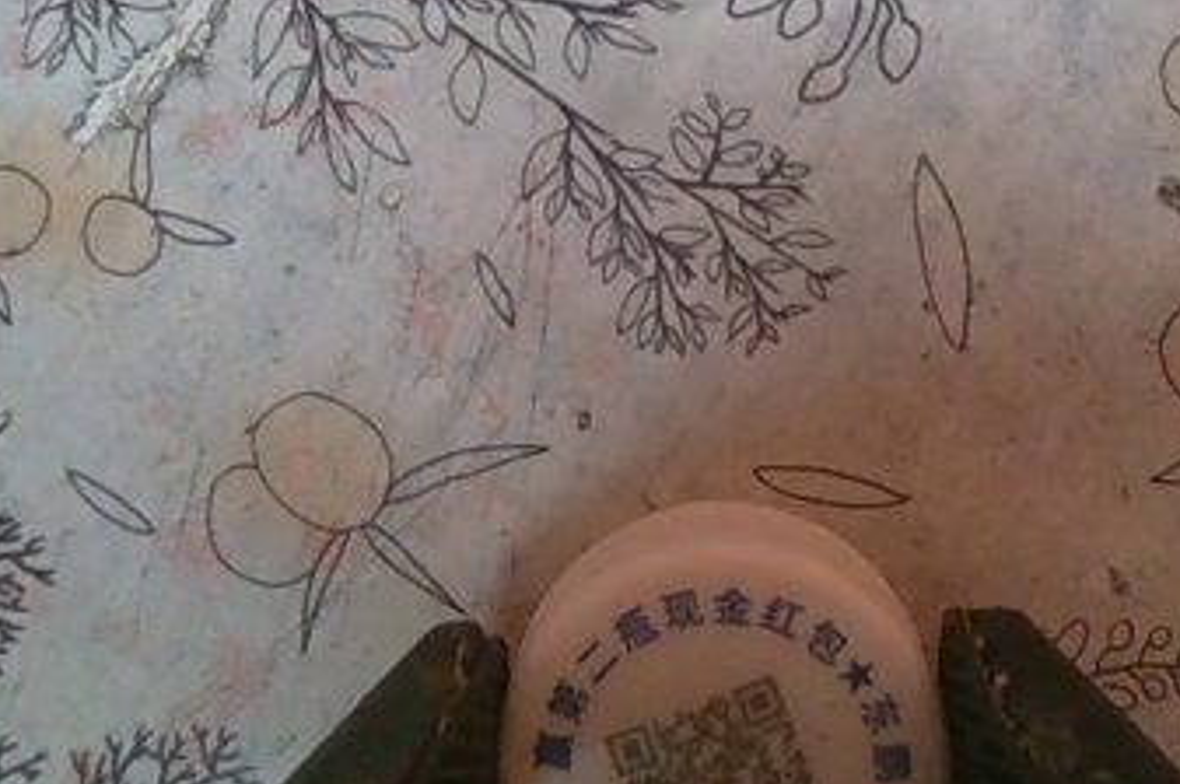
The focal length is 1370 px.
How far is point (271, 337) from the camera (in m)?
0.100
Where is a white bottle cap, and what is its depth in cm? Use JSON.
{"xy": [730, 764], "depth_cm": 8.8}
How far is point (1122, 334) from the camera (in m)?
0.098
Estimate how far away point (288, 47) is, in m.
0.101
